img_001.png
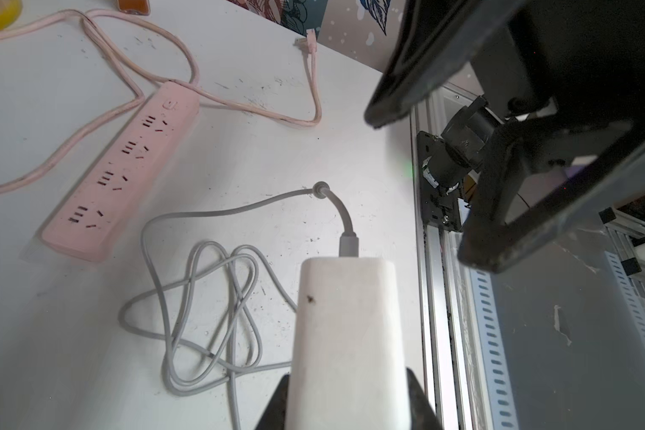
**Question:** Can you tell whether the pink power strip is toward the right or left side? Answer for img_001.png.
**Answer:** left

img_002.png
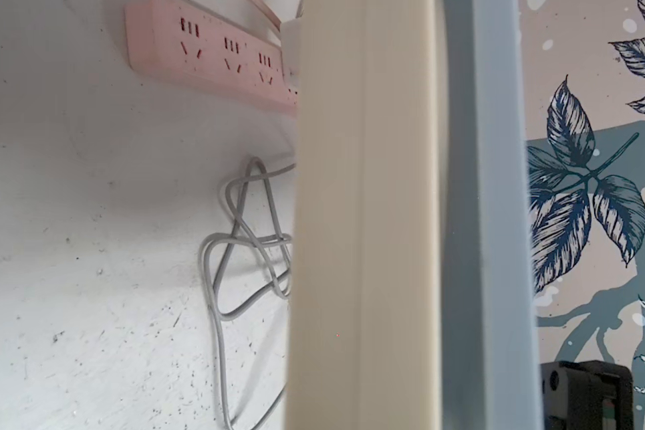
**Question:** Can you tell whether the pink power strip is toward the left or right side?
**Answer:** left

